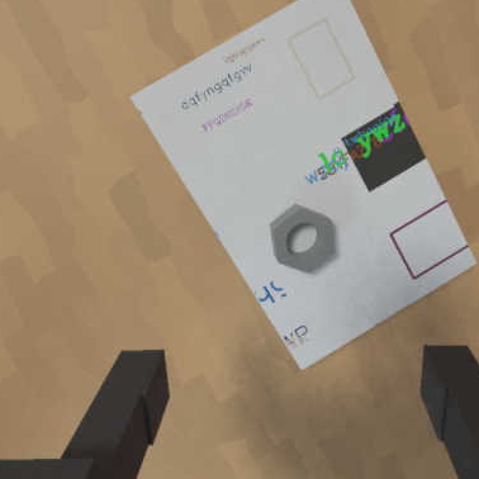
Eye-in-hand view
Q: What is the depth gap between the gripper fingertips and the nut, along the approach direction only? Report lengths in centimeters.
A: 11.3
Q: Tell me how far the end effector's fingertips are from the book. Report lengths in centimeters.
A: 14.1
Q: How far do the arm's fingertips sit from pixel (43,228)? Report lengths in centimeters.
A: 18.9
